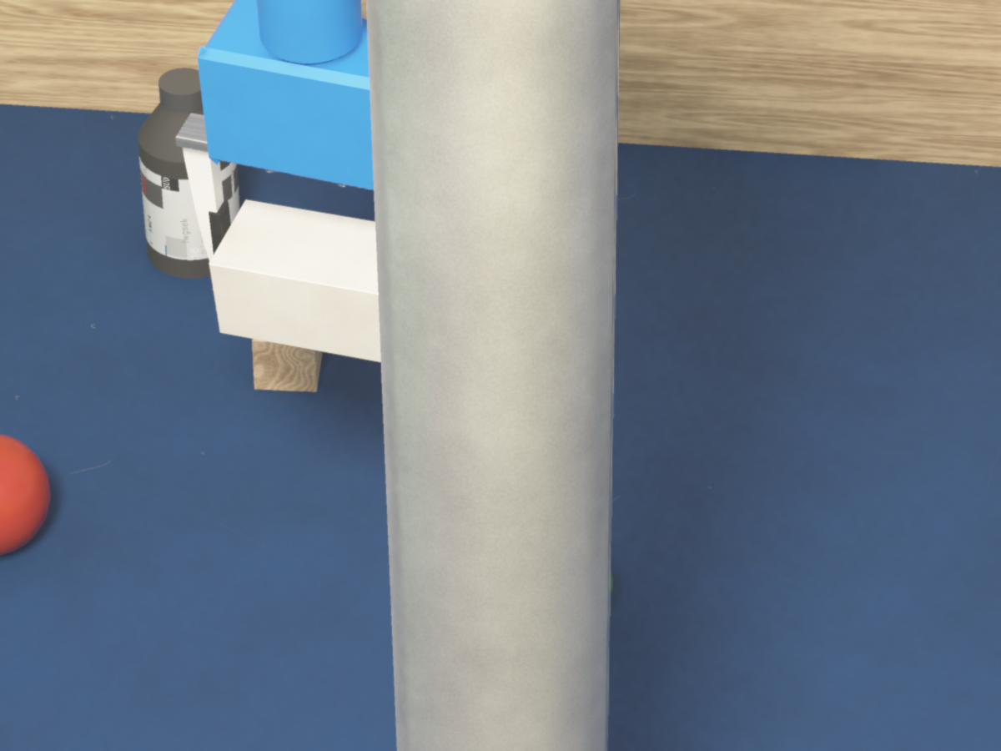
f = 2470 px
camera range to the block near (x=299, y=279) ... 1.13 meters
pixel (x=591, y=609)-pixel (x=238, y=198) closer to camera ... pixel (x=591, y=609)
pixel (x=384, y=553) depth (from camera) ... 1.38 meters
